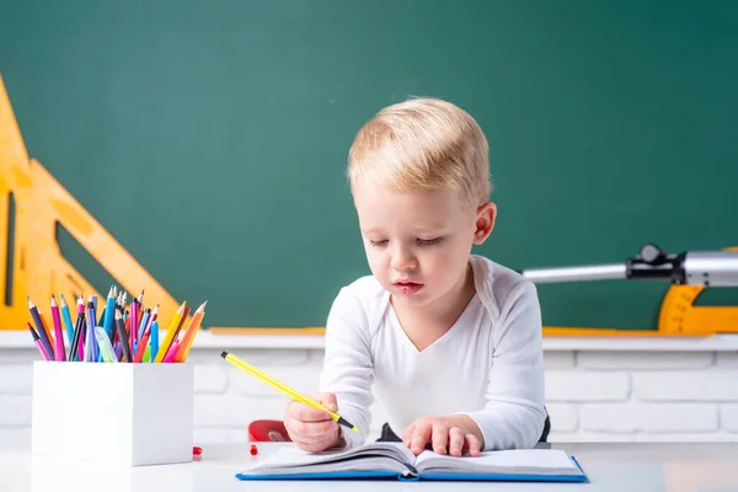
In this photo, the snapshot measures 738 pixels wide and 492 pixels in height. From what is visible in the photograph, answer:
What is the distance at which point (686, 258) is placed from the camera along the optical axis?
3.81 feet

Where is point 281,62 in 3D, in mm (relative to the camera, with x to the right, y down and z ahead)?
(-186, -389, 1854)

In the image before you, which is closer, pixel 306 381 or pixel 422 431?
pixel 422 431

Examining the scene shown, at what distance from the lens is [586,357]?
69.7 inches

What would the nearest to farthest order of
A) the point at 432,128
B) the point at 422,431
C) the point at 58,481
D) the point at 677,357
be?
the point at 58,481 → the point at 422,431 → the point at 432,128 → the point at 677,357

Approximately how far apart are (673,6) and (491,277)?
2.96 ft

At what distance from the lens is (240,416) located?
71.6 inches

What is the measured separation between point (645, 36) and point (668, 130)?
20cm

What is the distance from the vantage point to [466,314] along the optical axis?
1.23 metres

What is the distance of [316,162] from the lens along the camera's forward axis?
183cm

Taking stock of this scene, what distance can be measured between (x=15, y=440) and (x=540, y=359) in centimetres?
67

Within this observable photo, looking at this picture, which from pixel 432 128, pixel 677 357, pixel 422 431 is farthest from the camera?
pixel 677 357

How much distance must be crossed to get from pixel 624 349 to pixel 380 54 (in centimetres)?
78

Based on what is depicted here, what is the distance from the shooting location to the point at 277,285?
180 centimetres

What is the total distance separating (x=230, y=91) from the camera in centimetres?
185

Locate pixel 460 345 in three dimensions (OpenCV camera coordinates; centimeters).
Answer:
(13, 14, 122)

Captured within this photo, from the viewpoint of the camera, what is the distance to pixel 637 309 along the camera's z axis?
176 cm

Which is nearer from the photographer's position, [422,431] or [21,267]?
[422,431]

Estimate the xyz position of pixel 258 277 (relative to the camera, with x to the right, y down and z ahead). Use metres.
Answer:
(-0.23, 0.06, 1.81)

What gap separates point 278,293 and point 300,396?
0.95 m

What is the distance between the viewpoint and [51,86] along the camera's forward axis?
1873 millimetres

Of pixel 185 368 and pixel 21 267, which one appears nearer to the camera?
pixel 185 368

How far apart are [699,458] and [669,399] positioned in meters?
0.92
